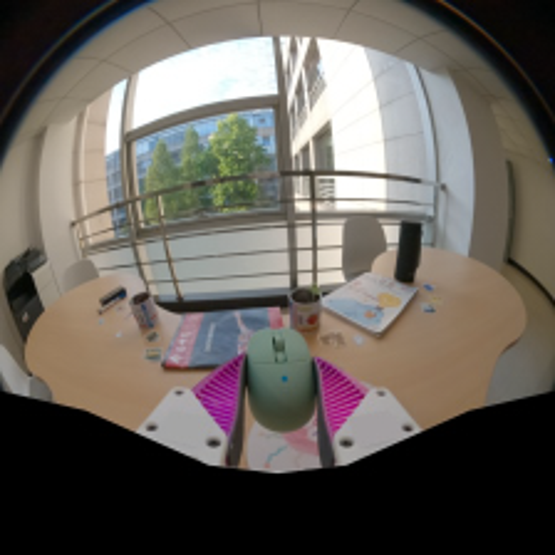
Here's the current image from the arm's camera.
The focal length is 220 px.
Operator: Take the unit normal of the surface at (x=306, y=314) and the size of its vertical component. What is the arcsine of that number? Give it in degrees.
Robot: 1
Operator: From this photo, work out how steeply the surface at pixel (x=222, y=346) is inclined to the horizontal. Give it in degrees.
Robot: 0
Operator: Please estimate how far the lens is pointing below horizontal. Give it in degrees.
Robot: 25
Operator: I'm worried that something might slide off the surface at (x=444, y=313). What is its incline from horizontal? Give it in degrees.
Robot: 0
